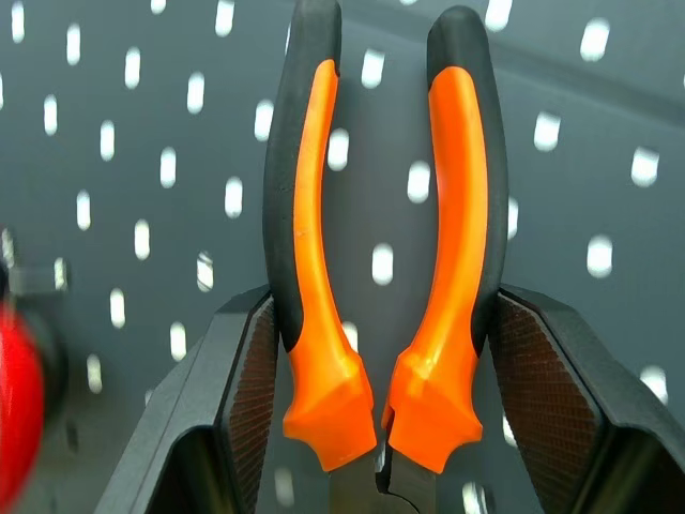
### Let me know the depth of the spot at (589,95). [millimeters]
I'd estimate 104 millimeters.

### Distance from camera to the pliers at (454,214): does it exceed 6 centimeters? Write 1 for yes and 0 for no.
1

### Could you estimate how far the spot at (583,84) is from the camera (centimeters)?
Its depth is about 10.4 centimeters.

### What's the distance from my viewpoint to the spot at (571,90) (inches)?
Maybe 4.1 inches.

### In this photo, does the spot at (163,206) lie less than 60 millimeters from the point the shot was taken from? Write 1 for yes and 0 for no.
0

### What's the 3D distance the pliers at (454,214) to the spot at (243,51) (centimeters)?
Approximately 7.4 centimeters.

